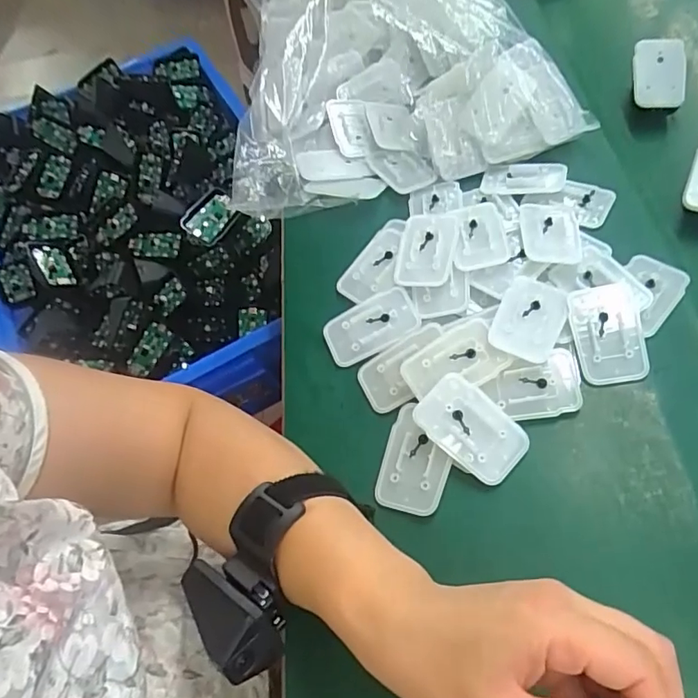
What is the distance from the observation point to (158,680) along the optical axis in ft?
1.01

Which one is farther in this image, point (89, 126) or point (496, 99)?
point (89, 126)

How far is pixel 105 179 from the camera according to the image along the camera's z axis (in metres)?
0.70

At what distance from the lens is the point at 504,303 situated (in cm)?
36.4

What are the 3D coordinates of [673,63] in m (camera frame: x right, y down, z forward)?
(0.278, -0.243, 0.435)

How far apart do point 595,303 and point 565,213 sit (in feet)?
0.31

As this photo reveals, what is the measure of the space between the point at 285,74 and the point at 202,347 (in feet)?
1.01

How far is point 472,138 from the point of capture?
444 millimetres

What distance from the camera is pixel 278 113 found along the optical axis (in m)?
0.50

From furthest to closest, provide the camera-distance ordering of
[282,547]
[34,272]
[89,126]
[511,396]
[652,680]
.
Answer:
[89,126] > [34,272] > [511,396] > [282,547] > [652,680]

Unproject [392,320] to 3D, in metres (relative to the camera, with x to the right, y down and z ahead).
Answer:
(0.034, -0.020, 0.387)

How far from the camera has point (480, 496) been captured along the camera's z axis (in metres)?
0.31

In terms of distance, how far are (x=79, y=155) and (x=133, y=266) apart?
219 millimetres

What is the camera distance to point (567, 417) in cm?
32.6

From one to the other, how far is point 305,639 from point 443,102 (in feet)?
1.36

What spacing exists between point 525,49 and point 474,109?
57mm

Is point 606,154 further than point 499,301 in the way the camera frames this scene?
Yes

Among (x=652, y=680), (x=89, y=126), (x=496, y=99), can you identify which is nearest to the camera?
(x=652, y=680)

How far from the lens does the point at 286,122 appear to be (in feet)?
1.63

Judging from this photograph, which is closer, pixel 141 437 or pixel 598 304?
pixel 141 437

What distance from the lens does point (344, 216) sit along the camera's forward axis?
46.4 cm

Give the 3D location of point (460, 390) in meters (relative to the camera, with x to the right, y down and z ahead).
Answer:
(0.074, 0.027, 0.332)

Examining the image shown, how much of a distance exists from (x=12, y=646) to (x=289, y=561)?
0.11m
